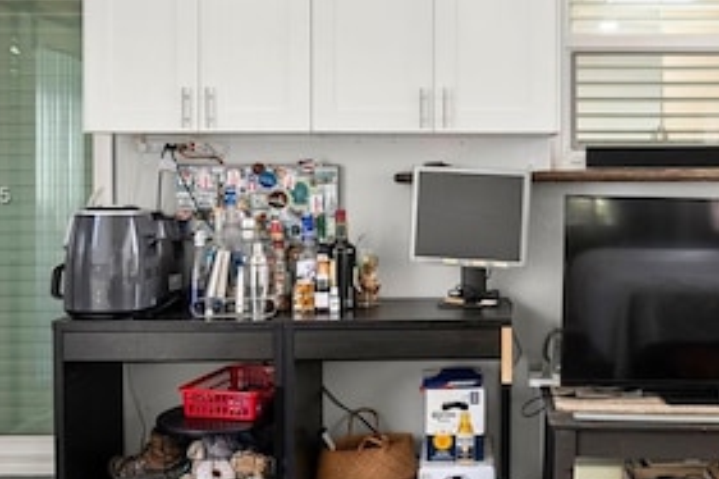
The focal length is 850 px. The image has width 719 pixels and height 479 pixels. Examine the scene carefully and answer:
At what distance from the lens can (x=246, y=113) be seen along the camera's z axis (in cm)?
315

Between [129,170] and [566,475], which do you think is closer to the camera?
[566,475]

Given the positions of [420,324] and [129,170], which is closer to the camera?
[420,324]

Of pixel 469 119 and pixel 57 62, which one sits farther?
pixel 57 62

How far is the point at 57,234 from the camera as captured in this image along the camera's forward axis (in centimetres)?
370

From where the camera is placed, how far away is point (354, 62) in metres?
3.08

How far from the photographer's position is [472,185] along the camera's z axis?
307 cm

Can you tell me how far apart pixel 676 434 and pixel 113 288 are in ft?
6.40

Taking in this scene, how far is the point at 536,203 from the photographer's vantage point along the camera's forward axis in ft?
10.8

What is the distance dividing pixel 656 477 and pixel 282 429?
1.33m

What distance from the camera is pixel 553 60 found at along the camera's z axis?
2.97 metres

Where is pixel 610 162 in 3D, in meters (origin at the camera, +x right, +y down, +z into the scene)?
(0.98, -0.30, 3.19)

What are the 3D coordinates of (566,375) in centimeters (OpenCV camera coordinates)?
(75, 49, 300)

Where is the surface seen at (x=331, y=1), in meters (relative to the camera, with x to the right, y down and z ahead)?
(-0.09, -0.86, 3.08)

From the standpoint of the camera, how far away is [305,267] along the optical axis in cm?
313

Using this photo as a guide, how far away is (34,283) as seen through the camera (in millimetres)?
3718

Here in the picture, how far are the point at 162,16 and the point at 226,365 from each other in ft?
4.55

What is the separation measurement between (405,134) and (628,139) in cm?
91

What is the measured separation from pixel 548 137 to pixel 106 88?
164 cm

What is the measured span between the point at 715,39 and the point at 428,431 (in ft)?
6.21

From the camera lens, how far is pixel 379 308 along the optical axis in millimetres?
3174
